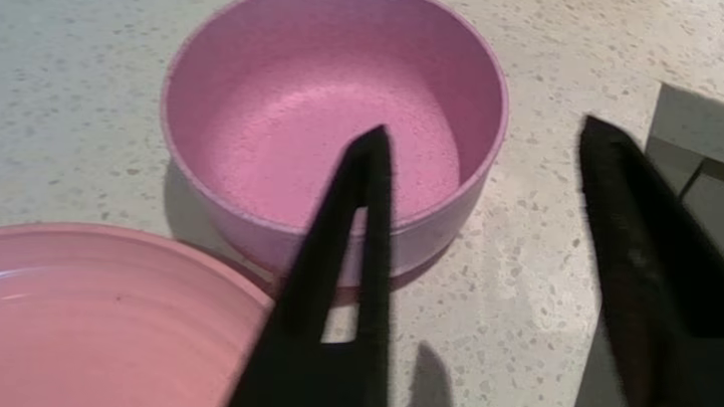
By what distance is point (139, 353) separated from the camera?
21.9 cm

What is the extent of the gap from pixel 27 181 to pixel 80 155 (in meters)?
0.021

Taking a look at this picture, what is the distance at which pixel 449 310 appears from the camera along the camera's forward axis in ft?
0.769

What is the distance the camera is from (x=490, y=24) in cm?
31.6

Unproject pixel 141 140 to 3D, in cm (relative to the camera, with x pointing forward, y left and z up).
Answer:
(27.9, 9.0, 2.7)

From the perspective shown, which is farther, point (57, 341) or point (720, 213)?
point (720, 213)

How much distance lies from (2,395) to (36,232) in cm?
5.1

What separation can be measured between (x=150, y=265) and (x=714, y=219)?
0.994 feet

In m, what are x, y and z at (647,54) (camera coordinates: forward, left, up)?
(0.302, -0.140, 0.073)

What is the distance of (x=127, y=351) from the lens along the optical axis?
220mm

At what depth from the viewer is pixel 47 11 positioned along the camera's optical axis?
322mm

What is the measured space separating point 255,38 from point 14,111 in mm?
112

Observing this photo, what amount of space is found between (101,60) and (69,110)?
0.030 meters

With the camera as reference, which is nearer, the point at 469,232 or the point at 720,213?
the point at 469,232

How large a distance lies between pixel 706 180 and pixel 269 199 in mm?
238

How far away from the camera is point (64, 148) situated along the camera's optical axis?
0.277 metres

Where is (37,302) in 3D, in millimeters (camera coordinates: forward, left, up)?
(228, 105, -32)

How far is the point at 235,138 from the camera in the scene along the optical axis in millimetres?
265

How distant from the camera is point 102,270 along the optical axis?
0.751 feet

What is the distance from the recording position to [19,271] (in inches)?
9.09
